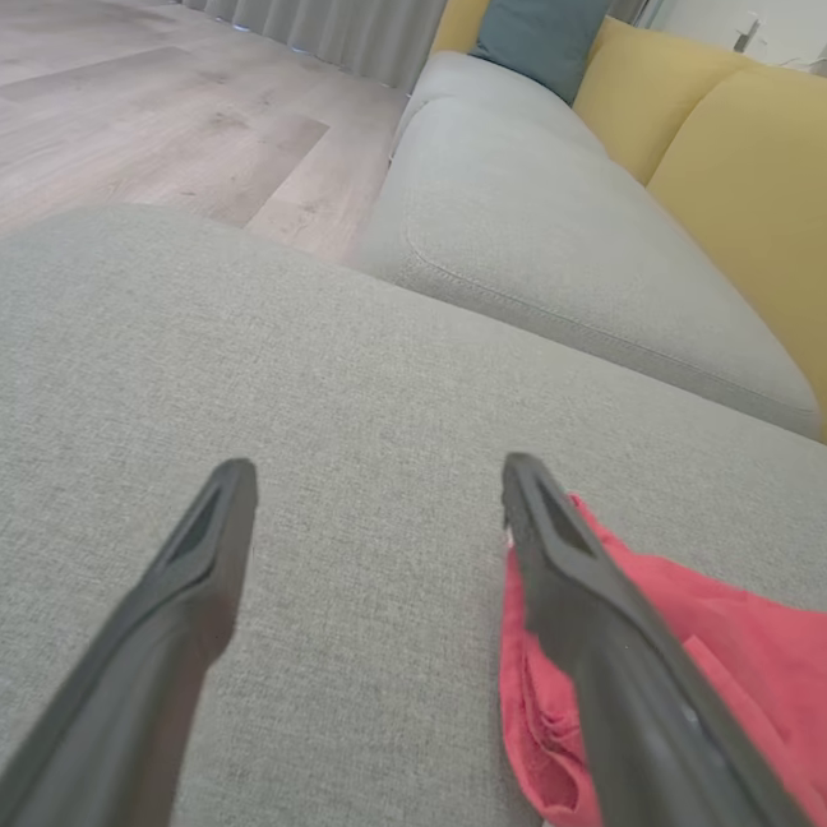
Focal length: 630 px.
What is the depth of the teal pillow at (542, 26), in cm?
249.7
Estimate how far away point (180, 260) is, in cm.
39.9
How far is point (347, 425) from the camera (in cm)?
30.8
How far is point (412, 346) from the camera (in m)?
0.398
